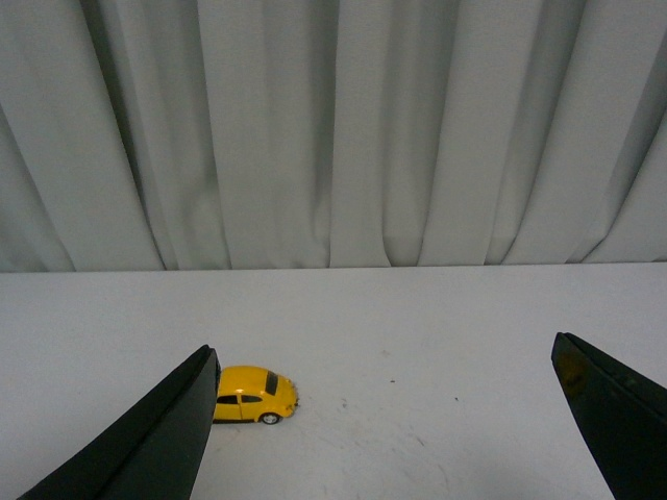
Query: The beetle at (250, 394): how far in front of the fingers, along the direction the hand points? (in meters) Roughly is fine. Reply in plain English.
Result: Counting only the direction the gripper points, the beetle at (250, 394) is ahead of the jaw tips by 0.16 meters.
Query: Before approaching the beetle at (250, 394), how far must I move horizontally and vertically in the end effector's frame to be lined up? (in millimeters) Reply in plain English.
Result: In the gripper frame, pointing the fingers straight at the beetle at (250, 394) calls for a shift of 75 millimeters to the left and 193 millimeters down.
